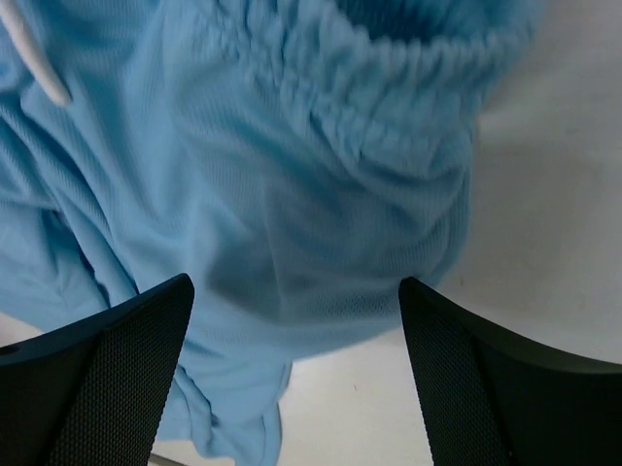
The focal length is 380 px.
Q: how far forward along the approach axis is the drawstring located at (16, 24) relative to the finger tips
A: 4.7 cm
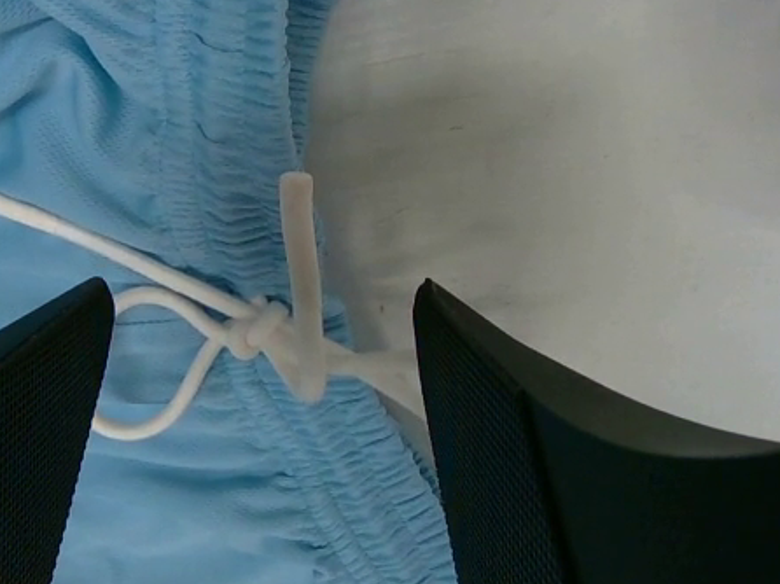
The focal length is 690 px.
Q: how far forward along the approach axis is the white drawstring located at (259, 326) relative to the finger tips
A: 2.6 cm
